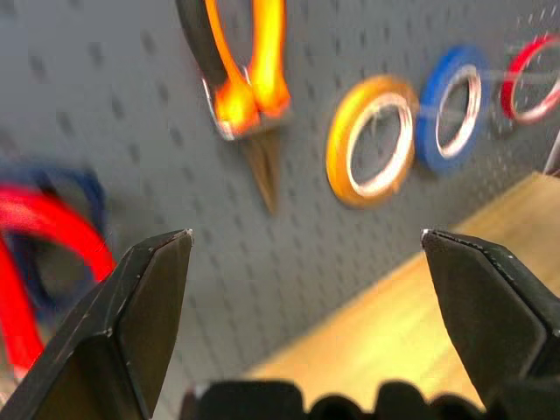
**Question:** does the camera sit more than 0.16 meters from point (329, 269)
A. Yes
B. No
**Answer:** A.

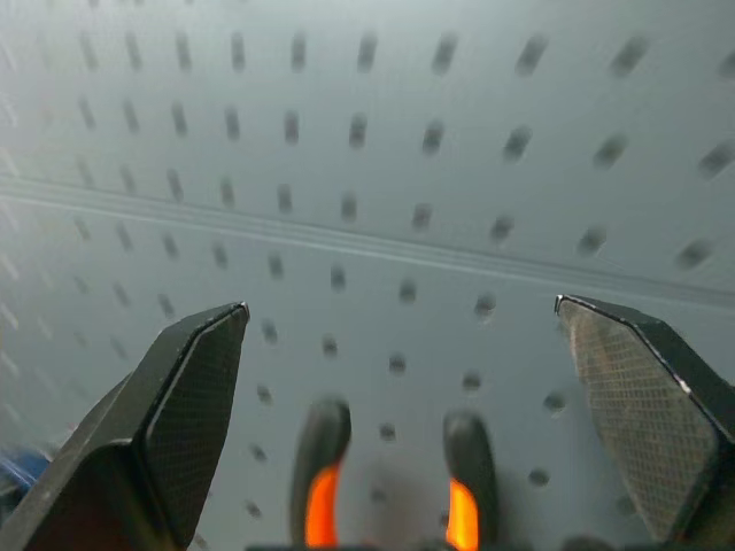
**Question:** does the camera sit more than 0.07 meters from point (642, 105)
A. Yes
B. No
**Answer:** A.

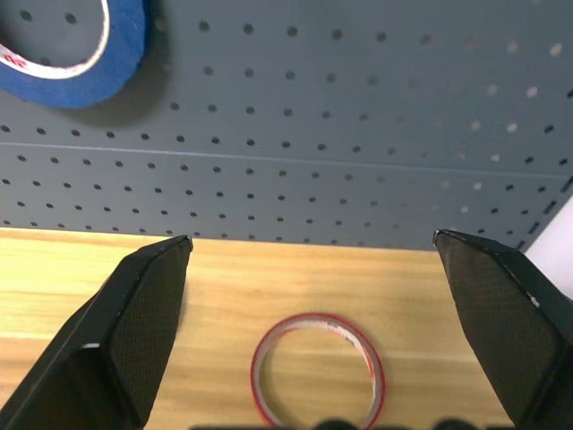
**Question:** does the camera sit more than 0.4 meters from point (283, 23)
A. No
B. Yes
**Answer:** A.

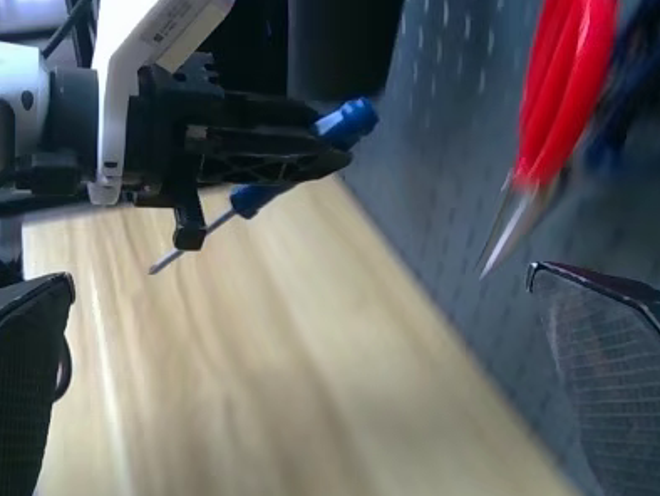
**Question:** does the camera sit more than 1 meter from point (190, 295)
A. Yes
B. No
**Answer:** B.

